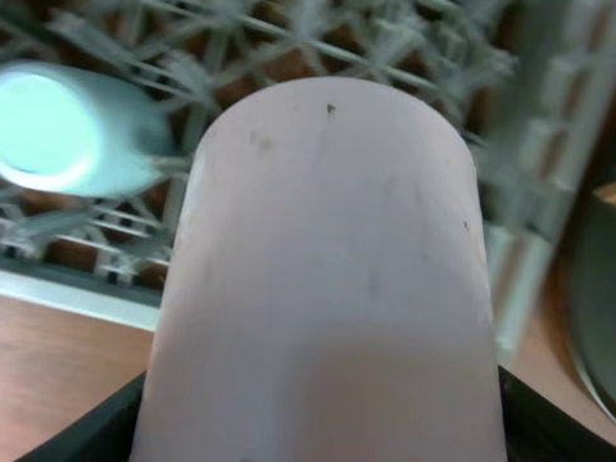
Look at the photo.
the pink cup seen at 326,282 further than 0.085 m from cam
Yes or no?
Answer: no
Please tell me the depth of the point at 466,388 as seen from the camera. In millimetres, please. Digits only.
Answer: 61
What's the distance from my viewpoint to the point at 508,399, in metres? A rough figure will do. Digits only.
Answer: 0.07
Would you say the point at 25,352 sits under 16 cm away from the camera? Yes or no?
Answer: no
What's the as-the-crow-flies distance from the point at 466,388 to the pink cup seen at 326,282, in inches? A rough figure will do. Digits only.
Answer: 1
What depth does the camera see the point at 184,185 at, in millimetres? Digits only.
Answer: 291
